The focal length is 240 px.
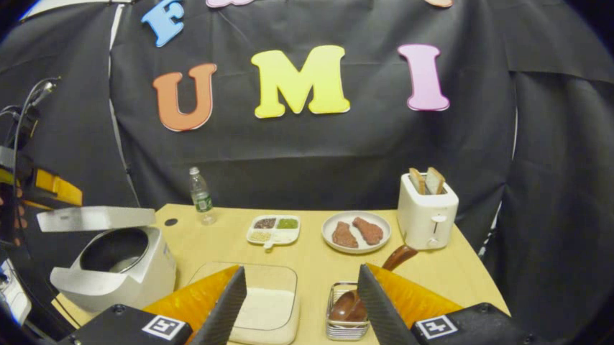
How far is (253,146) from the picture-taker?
2.848ft

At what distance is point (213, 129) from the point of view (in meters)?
0.859

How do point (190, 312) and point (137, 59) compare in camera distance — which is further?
point (137, 59)

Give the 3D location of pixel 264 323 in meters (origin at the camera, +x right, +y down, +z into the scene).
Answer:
(-0.072, 0.301, 0.319)

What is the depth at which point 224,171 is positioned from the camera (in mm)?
897

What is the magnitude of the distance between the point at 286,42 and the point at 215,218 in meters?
0.801

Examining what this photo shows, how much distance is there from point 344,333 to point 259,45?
102.2 cm

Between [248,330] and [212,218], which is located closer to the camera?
[248,330]

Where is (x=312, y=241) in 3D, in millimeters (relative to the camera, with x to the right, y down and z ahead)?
(16, 219, 616)

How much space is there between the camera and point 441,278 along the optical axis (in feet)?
1.309

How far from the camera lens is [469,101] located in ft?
2.307

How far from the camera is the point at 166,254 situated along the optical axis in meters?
0.413

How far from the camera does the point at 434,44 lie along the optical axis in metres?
0.673

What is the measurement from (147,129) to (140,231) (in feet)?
2.192

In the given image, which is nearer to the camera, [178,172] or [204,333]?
[204,333]

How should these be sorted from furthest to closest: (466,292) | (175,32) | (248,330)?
1. (175,32)
2. (466,292)
3. (248,330)

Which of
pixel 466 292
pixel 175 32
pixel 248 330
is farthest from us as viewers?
pixel 175 32

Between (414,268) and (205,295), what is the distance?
0.507 m

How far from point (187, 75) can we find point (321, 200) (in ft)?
2.673

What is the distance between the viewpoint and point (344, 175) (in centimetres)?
85.7

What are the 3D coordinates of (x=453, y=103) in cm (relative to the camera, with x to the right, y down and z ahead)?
(56.8, -30.7, 72.2)

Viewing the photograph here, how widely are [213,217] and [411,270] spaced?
0.651 metres

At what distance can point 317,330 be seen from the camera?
1.043 ft
